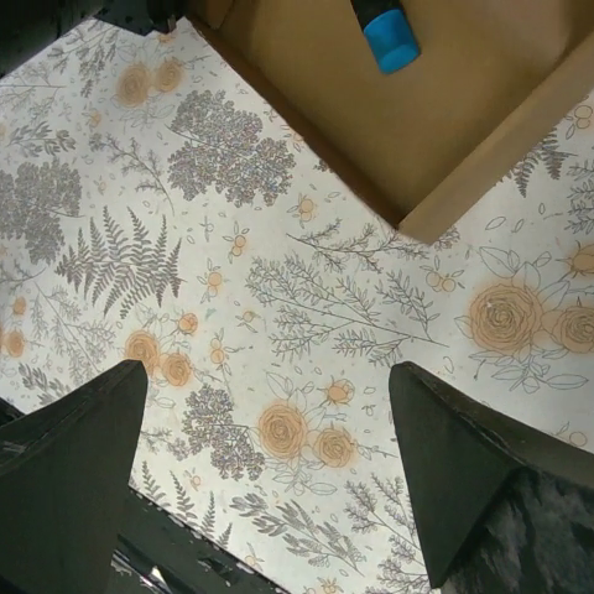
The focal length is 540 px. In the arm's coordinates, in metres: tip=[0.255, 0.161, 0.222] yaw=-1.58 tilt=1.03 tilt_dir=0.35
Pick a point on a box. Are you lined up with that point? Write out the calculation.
Box: pixel (420, 133)
Going straight down, the gripper lands at: (445, 347)
Offset right in the image ~ -0.010 m
Offset up in the image ~ 0.138 m
Image right, in the arm's axes = (cos(yaw), sin(yaw)) = (cos(-1.58), sin(-1.58)) = (-0.009, -1.000)
Image up, in the arm's axes = (-sin(yaw), cos(yaw)) = (1.000, -0.009)
Move = offset right * image right + offset up * image up = -0.010 * (-0.009, -1.000) + 0.138 * (1.000, -0.009) = (0.138, 0.009) m
Goal = tip + move = (0.255, 0.161) + (0.138, 0.009) = (0.393, 0.170) m
Distance to move = sqrt(0.138**2 + 0.009**2) = 0.138 m
Lined up (within 0.02 m)? 0.138 >= 0.02, so no
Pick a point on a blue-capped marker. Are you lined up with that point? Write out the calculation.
Blue-capped marker: pixel (379, 25)
Going straight down, the gripper lands at: (445, 347)
Offset right in the image ~ -0.027 m
Offset up in the image ~ 0.204 m
Image right, in the arm's axes = (cos(yaw), sin(yaw)) = (cos(-1.58), sin(-1.58)) = (-0.009, -1.000)
Image up, in the arm's axes = (-sin(yaw), cos(yaw)) = (1.000, -0.009)
Move = offset right * image right + offset up * image up = -0.027 * (-0.009, -1.000) + 0.204 * (1.000, -0.009) = (0.204, 0.025) m
Goal = tip + move = (0.255, 0.161) + (0.204, 0.025) = (0.459, 0.186) m
Distance to move = sqrt(0.204**2 + 0.025**2) = 0.206 m
Lined up (within 0.02 m)? 0.206 >= 0.02, so no
